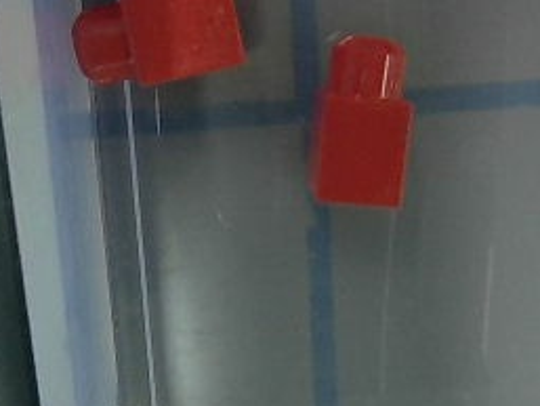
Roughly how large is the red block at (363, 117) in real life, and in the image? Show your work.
Real span ~ 5.7 cm
Opposite edges: (354, 204), (372, 39)
Apparent span = sqrt((372 - 354)**2 + (204 - 39)**2) = 166 px
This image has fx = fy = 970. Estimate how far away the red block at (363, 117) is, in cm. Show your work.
Distance = focal length * real span / apparent span = 970 * 5.7 / 166 = 33.3 cm
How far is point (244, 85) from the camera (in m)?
0.369
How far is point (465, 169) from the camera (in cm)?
38.1
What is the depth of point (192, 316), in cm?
39.4
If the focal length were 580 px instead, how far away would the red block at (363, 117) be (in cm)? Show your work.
Distance = focal length * real span / apparent span = 580 * 5.7 / 166 = 19.9 cm
